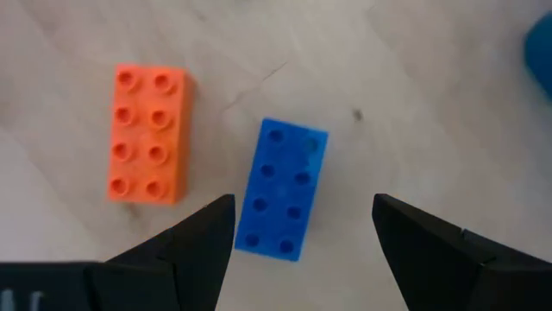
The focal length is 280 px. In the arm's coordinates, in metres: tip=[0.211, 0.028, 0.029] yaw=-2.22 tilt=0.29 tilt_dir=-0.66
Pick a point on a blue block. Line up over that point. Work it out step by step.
Blue block: pixel (283, 187)
Where the gripper would land: (300, 197)
Error right in the picture ≈ -0.007 m
Error up in the picture ≈ 0.005 m
Picture right, in the arm's axes = (cos(yaw), sin(yaw)) = (cos(-2.22), sin(-2.22)) = (-0.605, -0.797)
Picture up, in the arm's axes = (-sin(yaw), cos(yaw)) = (0.797, -0.605)
Move = error right · picture right + error up · picture up = -0.007 · (-0.605, -0.797) + 0.005 · (0.797, -0.605) = (0.008, 0.003) m
Goal = tip + move = (0.211, 0.028) + (0.008, 0.003) = (0.219, 0.031) m
Length of the move = √(0.008² + 0.003²) = 0.009 m
Lined up before moving (within 0.02 m)? 0.009 < 0.02, so yes
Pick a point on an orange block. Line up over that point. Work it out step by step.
Orange block: pixel (148, 134)
Where the gripper would land: (300, 197)
Error right in the picture ≈ -0.066 m
Error up in the picture ≈ 0.028 m
Picture right, in the arm's axes = (cos(yaw), sin(yaw)) = (cos(-2.22), sin(-2.22)) = (-0.605, -0.797)
Picture up, in the arm's axes = (-sin(yaw), cos(yaw)) = (0.797, -0.605)
Move = error right · picture right + error up · picture up = -0.066 · (-0.605, -0.797) + 0.028 · (0.797, -0.605) = (0.062, 0.036) m
Goal = tip + move = (0.211, 0.028) + (0.062, 0.036) = (0.273, 0.064) m
Length of the move = √(0.062² + 0.036²) = 0.072 m
Lined up before moving (within 0.02 m)? 0.072 ≥ 0.02, so no
